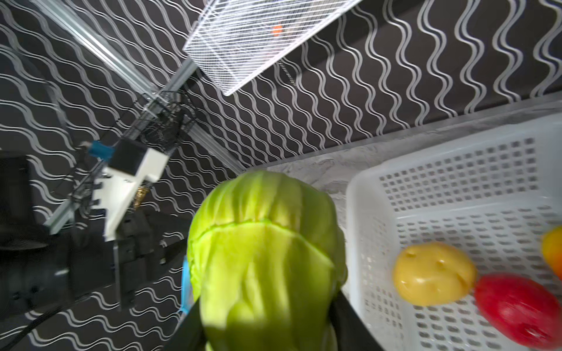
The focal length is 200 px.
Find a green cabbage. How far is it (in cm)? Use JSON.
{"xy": [266, 246], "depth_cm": 6.6}
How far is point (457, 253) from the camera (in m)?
0.241
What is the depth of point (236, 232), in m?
0.069
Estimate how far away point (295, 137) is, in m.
0.632
